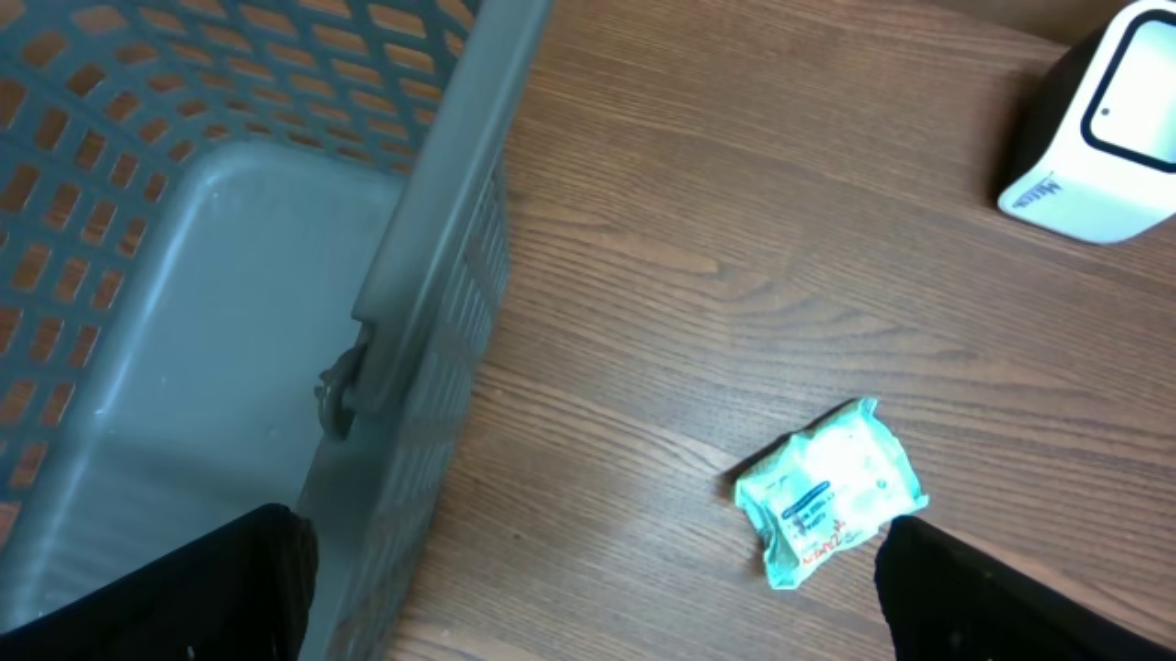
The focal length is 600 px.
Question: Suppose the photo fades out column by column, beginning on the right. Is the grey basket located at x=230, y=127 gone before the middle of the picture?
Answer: no

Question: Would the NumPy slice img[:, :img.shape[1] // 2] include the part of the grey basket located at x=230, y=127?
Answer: yes

